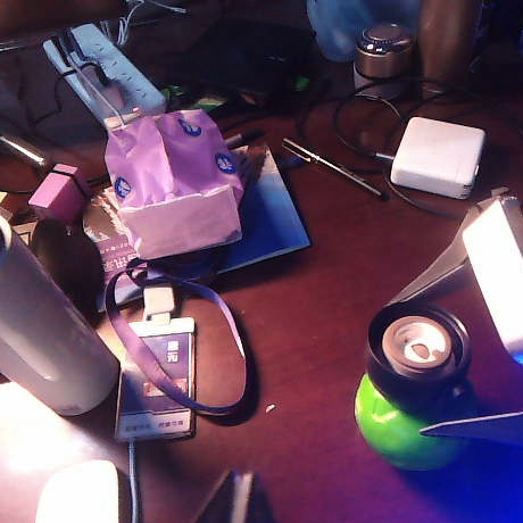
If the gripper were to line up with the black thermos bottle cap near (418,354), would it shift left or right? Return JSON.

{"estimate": "right"}

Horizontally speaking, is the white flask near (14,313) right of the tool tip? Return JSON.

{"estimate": false}

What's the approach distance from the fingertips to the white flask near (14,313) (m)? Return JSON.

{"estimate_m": 0.195}

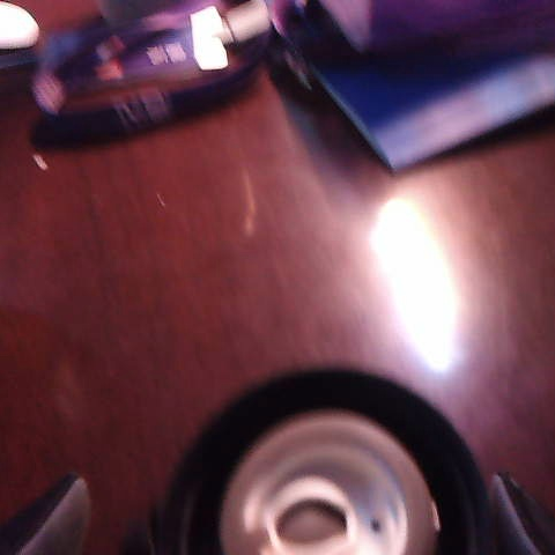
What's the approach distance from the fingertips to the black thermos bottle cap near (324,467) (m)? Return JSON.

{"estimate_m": 0.008}

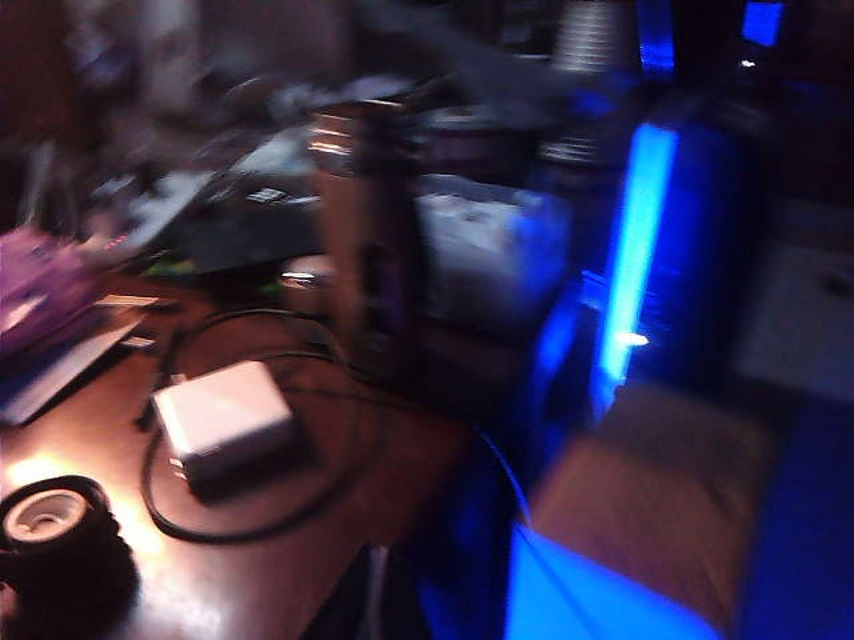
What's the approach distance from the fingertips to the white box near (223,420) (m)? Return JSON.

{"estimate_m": 0.263}

